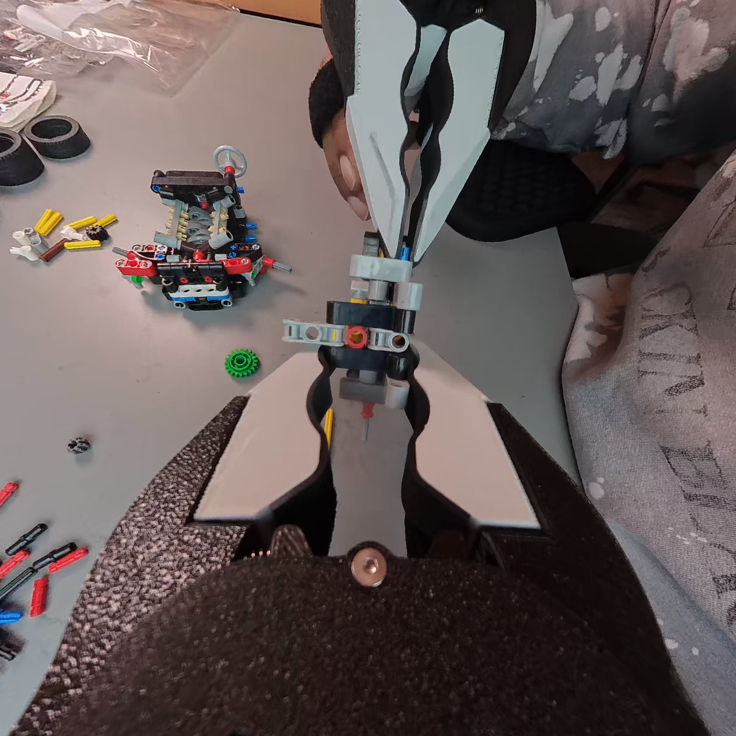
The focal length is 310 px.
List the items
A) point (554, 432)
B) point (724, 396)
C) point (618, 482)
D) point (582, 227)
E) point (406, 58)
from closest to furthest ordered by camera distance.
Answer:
point (406, 58), point (724, 396), point (618, 482), point (554, 432), point (582, 227)

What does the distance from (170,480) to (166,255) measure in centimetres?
20.6

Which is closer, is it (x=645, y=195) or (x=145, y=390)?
(x=145, y=390)

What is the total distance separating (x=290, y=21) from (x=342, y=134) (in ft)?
1.669

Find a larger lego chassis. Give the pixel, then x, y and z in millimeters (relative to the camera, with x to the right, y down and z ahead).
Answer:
(199, 247), at (-122, -87, 223)

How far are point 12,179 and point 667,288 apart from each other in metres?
0.502

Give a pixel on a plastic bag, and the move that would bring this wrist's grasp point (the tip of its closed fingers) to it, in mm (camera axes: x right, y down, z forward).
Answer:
(99, 40), offset (-282, -330, 172)

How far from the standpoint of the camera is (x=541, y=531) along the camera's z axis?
6.1 centimetres

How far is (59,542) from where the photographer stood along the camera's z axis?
163 mm

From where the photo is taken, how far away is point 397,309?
11.0cm

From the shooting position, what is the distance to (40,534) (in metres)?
0.163

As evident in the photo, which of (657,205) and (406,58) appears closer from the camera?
(406,58)

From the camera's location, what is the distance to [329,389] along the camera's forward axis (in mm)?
109

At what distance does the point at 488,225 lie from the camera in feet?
0.938

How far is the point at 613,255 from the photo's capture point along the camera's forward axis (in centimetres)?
35.9

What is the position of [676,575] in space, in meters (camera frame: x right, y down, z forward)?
(0.155, 0.104, 0.155)

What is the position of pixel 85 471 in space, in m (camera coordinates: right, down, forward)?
(-0.163, 0.060, 0.179)

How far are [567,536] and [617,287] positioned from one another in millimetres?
335

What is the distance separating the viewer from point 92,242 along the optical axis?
9.50 inches

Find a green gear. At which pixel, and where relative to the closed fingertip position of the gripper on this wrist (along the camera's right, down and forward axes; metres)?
[242, 362], offset (-0.088, 0.011, 0.064)
